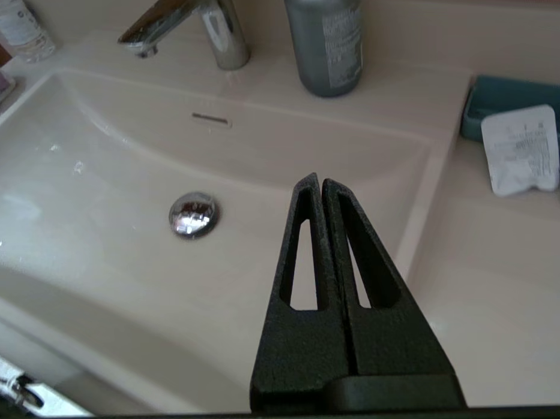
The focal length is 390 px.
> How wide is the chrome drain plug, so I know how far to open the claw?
0.071 meters.
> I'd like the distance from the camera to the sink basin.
0.605 meters.
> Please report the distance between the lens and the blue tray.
0.405 meters.
